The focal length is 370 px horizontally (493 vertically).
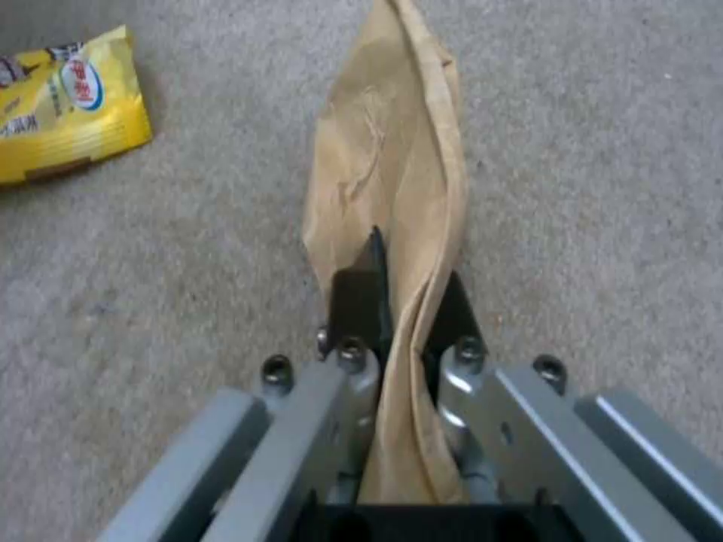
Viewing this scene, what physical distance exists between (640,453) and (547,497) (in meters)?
0.02

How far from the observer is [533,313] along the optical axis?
15.2cm

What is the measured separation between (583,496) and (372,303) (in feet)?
0.21

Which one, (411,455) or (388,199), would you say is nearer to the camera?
(411,455)

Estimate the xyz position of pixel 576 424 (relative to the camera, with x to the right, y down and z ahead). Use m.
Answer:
(0.040, 0.022, 0.068)

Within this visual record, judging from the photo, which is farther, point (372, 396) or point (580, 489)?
point (372, 396)

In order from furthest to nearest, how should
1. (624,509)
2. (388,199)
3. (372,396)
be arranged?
(388,199), (372,396), (624,509)

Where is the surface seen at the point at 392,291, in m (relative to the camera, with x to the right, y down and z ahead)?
(0.009, 0.005, 0.113)

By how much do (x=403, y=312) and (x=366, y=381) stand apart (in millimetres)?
19

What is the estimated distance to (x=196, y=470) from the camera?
6.3 centimetres

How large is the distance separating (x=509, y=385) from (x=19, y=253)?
0.20 m

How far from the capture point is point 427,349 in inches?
3.91

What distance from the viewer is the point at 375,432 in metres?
0.10

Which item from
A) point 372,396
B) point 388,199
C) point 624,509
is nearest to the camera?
point 624,509

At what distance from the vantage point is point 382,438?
0.09 metres

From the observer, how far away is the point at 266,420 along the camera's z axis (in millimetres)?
81

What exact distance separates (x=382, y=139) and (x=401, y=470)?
0.08 metres

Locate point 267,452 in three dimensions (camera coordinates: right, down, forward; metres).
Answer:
(-0.017, 0.024, 0.064)

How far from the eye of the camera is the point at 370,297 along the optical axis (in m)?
0.11

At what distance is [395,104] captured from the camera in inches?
4.93

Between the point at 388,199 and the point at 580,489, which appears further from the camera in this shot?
the point at 388,199

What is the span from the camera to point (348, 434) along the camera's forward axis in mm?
87

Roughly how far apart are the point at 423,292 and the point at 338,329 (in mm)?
25
